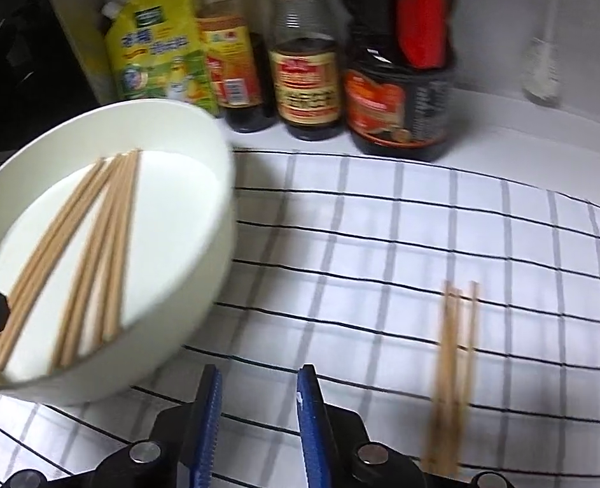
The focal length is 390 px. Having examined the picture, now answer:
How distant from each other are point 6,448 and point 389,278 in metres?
0.326

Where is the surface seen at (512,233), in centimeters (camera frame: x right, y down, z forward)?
(17.2, -1.3, 28.4)

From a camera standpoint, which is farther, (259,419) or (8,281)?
(8,281)

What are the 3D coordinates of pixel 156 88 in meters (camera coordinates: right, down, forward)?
(-0.165, -0.190, 0.419)

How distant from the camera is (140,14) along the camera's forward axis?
14.69 inches

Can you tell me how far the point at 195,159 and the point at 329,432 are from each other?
1.010 feet

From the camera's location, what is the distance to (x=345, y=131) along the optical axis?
1.303 feet

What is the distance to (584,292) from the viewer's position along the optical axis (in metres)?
0.250

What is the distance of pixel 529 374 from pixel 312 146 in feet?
0.935

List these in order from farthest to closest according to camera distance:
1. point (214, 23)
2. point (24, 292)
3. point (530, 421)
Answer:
point (214, 23) → point (24, 292) → point (530, 421)

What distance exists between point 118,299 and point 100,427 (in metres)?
0.095

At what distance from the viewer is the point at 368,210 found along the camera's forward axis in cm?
31.8

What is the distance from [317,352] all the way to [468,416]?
4.28 inches

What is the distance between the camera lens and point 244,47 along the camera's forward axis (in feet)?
1.089

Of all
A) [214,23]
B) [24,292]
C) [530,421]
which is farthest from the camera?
[214,23]

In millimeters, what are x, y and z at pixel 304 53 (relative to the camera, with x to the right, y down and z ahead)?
(7, -168, 316)

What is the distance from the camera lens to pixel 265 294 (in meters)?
0.281

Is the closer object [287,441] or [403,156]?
[287,441]

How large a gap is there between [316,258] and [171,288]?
130mm

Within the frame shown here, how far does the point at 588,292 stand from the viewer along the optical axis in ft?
0.819

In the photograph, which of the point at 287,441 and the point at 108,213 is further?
the point at 108,213

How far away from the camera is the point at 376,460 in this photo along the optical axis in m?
0.072

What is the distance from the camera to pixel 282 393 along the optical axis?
234mm
